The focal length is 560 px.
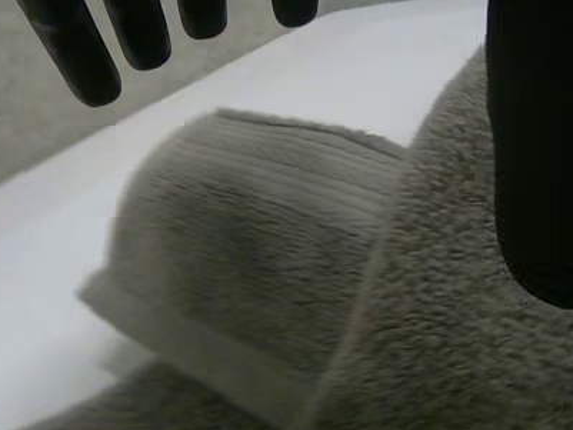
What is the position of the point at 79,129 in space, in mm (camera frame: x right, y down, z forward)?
(-239, -99, 648)

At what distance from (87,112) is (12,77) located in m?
0.09

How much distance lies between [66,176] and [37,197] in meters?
0.04

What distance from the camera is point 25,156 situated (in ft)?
2.00

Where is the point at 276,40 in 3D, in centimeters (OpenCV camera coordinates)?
(-1.5, -26.4, 84.2)

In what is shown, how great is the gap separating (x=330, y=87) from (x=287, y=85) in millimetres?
71

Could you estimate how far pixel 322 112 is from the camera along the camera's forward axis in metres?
0.49

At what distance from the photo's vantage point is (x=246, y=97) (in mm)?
605

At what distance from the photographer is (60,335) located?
29.9 cm

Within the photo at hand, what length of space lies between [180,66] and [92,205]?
338mm

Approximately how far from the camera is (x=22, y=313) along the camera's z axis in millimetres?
332

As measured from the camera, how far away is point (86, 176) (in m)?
0.52

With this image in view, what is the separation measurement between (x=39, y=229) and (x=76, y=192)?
0.203 feet

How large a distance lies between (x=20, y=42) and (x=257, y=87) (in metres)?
0.26

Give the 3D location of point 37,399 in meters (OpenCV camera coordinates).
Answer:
(-0.112, 0.083, 0.256)

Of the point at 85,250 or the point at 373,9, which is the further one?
the point at 373,9

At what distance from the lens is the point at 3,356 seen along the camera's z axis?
11.65 inches

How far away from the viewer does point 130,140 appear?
58.8 cm

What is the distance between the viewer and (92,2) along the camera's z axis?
2.078 ft
